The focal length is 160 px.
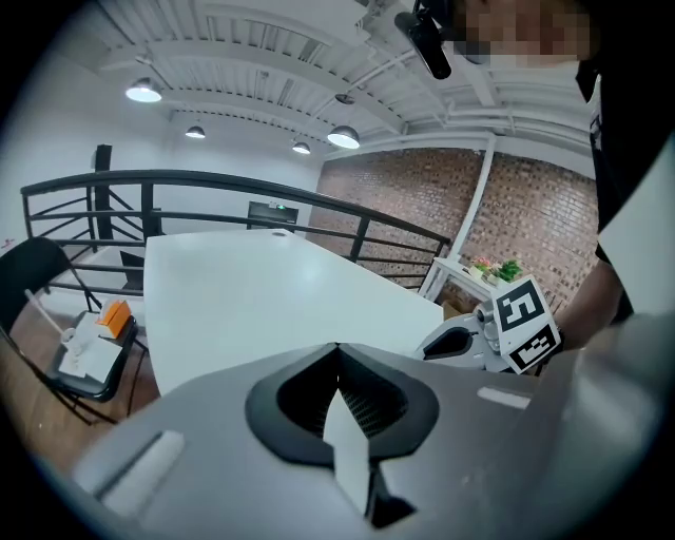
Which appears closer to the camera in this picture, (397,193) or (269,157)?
(397,193)

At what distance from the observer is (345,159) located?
415.8 centimetres

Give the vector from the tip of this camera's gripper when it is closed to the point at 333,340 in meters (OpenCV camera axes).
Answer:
(-0.016, 0.069, 0.145)

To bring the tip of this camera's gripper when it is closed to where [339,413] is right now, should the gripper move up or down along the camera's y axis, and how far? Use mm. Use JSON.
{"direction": "down", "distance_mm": 119}

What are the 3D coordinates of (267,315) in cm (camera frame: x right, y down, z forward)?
(-12.5, 8.5, 26.0)

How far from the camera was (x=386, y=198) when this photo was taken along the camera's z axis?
2.99 meters

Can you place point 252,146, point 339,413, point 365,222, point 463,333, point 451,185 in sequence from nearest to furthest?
point 339,413 → point 463,333 → point 365,222 → point 451,185 → point 252,146

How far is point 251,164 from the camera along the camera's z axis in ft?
13.24

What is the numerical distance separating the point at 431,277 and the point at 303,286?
4.836 feet

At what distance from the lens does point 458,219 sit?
188.6cm

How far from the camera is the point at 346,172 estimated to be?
4117 millimetres

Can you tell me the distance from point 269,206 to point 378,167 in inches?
150.07

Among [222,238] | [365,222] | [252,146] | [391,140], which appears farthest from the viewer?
[252,146]

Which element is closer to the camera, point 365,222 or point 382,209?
point 365,222

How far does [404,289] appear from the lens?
1.698 feet

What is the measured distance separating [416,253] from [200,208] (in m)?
5.80

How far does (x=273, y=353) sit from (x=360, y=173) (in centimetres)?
429.4

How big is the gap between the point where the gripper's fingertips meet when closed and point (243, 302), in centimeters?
24.7

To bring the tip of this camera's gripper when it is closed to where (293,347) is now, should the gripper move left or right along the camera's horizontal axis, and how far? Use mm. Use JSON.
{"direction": "left", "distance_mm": 75}

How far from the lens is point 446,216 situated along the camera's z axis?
2.03 metres

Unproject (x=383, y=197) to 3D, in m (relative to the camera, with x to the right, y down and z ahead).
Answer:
(0.917, -1.433, 3.053)

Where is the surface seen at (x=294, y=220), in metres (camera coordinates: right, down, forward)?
(-1.656, -1.760, 5.773)

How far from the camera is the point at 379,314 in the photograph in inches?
14.00

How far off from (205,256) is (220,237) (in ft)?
0.55

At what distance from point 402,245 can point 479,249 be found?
113.5 cm

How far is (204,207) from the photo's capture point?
149.85 inches

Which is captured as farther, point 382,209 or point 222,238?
point 382,209
